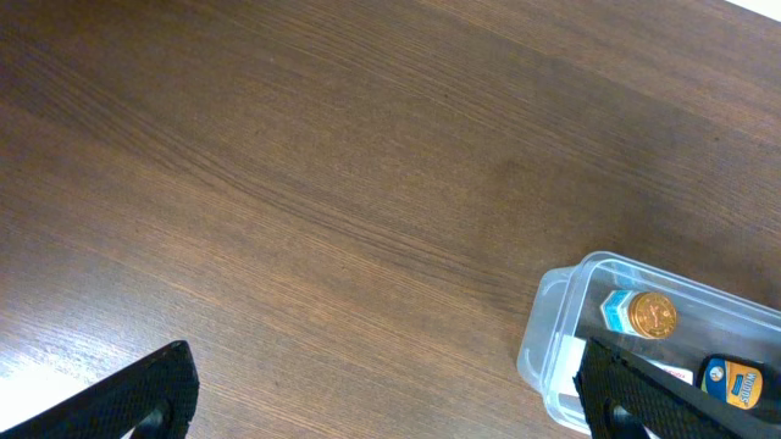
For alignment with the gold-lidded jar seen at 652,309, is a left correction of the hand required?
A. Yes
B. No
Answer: B.
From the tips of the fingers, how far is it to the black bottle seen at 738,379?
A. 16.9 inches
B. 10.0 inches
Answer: A.
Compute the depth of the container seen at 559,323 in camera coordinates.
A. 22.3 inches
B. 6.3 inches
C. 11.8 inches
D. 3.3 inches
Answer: C.
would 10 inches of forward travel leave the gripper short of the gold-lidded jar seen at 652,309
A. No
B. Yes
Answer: A.
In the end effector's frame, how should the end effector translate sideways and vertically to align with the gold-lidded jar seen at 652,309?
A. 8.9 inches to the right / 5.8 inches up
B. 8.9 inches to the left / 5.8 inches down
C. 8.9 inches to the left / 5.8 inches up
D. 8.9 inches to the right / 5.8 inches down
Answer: D.
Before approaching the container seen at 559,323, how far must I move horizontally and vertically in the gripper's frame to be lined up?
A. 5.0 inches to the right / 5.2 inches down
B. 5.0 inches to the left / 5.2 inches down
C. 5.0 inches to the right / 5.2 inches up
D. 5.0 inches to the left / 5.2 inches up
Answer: A.
